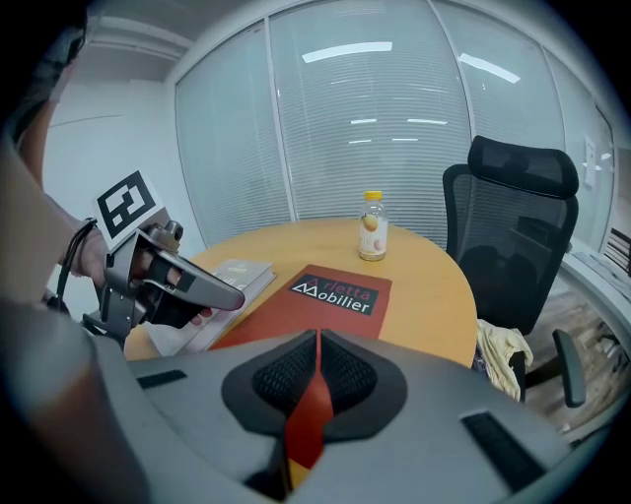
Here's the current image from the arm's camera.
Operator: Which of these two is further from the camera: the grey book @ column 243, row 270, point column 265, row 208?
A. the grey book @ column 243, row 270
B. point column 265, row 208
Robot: B. point column 265, row 208
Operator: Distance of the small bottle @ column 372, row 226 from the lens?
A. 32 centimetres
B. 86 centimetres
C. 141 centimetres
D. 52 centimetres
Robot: A. 32 centimetres
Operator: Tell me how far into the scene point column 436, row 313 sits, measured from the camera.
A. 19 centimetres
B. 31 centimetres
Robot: A. 19 centimetres
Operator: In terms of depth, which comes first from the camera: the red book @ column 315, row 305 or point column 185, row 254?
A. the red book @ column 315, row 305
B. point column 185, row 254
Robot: A. the red book @ column 315, row 305
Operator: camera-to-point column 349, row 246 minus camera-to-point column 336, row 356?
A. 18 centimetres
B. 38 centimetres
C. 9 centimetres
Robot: B. 38 centimetres
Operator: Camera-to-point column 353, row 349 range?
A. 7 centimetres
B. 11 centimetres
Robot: A. 7 centimetres
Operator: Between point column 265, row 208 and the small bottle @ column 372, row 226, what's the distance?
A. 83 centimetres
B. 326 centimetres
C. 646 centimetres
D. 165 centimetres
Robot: A. 83 centimetres
